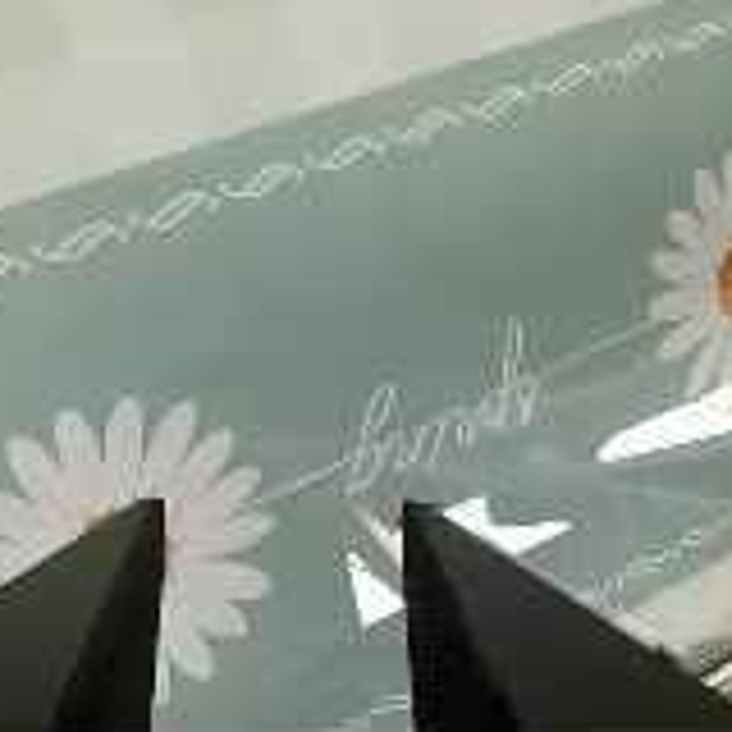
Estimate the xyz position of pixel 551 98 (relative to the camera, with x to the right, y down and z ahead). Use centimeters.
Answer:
(7.4, -10.7, 44.4)

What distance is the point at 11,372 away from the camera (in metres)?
0.354

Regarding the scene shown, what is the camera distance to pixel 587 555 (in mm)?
500

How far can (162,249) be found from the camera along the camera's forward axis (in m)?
0.373

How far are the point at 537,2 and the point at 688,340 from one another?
0.557 ft

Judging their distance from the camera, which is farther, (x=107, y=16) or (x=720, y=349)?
(x=720, y=349)

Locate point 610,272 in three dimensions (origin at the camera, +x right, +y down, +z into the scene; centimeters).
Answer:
(10.4, -4.0, 47.6)

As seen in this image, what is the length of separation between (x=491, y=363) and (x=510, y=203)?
6.5 centimetres

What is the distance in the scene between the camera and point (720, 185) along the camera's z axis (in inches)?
19.61

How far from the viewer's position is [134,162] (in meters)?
0.363

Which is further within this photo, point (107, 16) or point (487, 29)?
point (487, 29)

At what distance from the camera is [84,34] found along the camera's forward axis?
34.7 cm

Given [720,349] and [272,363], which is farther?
[720,349]

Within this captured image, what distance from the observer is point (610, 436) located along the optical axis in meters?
0.494

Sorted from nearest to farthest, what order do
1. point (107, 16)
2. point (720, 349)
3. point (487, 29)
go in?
point (107, 16), point (487, 29), point (720, 349)

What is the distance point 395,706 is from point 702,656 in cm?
17.7

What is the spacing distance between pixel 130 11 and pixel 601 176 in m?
0.209

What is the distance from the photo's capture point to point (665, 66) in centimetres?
47.0

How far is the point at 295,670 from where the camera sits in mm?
432

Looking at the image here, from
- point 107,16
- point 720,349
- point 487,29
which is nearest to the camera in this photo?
point 107,16

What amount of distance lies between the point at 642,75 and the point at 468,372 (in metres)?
0.145

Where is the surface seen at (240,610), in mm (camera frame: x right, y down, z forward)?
(-48, 93, 414)

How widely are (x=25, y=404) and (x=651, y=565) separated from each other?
0.306 m
